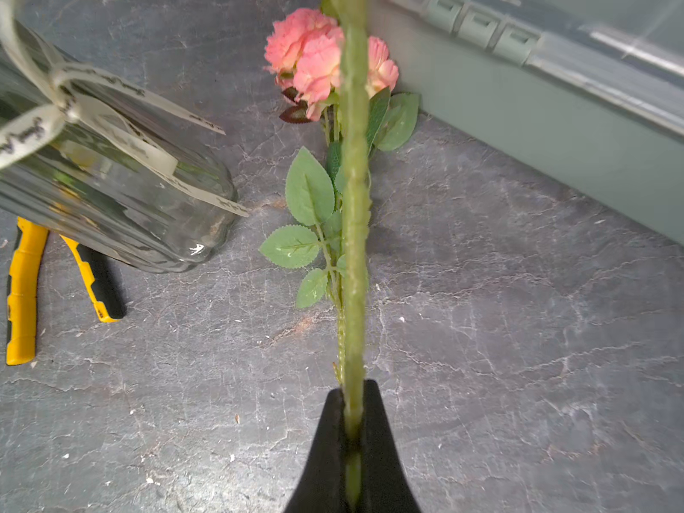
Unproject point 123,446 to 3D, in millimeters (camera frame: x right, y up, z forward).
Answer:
(-169, -137, 229)

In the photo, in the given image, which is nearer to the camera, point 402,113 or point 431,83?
point 431,83

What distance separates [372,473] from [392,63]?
22.9 cm

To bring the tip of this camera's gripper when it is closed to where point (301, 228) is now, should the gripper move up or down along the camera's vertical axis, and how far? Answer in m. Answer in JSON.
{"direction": "up", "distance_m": 0.067}

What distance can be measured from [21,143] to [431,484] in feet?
0.92

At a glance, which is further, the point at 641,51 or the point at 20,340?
the point at 20,340

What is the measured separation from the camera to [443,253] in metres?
0.23

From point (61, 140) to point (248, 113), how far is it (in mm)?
174

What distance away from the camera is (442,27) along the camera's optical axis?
15.0 cm

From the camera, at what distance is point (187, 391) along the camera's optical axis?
0.23 meters

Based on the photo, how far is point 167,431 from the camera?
0.23 m

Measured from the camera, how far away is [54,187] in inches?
5.31

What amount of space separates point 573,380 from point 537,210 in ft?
0.40

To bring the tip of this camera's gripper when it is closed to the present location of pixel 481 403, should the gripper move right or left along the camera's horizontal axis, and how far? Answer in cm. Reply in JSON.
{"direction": "right", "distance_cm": 10.1}

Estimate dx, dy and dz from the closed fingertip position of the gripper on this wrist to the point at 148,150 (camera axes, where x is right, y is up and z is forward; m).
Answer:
(-0.098, 0.097, 0.046)

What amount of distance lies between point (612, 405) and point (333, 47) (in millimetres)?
306

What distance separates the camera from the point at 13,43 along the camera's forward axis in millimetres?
87

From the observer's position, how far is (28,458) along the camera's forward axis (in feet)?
0.77

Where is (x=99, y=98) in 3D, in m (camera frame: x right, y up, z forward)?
(-0.105, 0.064, 0.125)

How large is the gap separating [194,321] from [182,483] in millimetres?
110

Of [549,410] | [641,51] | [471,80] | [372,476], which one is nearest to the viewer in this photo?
[372,476]

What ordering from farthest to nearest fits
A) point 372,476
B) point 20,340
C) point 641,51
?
point 20,340, point 641,51, point 372,476

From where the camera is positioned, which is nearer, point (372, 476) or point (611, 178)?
point (372, 476)

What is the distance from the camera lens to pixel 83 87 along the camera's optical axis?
11.6 cm

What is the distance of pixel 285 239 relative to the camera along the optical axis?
0.676 ft

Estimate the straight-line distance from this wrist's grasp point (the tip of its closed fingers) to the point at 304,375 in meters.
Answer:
0.14

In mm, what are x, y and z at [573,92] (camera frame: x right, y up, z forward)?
(125, 83, 150)
